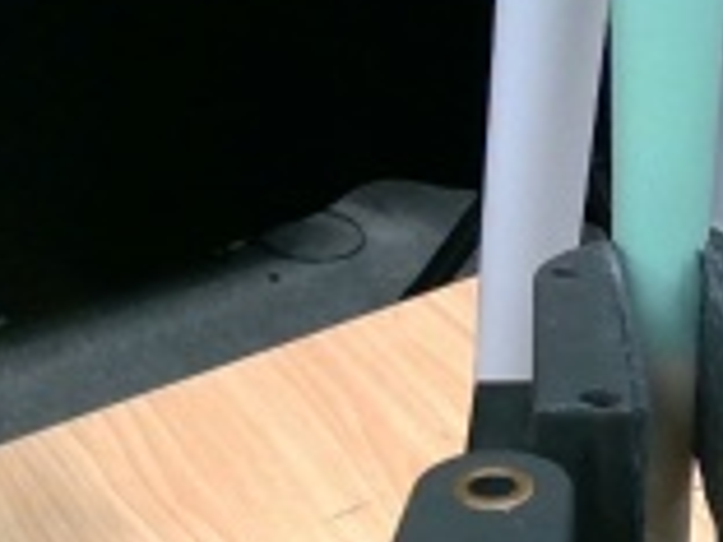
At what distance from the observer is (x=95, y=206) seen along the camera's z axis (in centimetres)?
167.8

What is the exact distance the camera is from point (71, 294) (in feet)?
5.727

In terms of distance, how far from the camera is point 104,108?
1606 mm

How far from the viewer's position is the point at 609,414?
74 mm

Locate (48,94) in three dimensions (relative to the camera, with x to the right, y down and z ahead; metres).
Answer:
(-0.433, -0.252, 1.554)

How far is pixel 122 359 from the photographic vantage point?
169.2cm

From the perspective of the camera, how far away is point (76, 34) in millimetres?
1530

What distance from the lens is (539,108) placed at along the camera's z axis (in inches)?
6.54

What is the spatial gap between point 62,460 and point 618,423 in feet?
1.757

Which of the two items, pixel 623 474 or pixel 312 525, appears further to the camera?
pixel 312 525

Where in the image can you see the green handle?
(674, 6)

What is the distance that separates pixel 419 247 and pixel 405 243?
3.0cm

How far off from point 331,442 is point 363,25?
1288 millimetres

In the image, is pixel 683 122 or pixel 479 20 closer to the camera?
pixel 683 122

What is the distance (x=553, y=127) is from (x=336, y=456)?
420 millimetres

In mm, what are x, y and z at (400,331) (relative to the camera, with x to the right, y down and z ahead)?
(28, 39, 664)

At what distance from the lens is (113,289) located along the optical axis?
181.5cm

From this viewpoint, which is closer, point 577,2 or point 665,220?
point 665,220
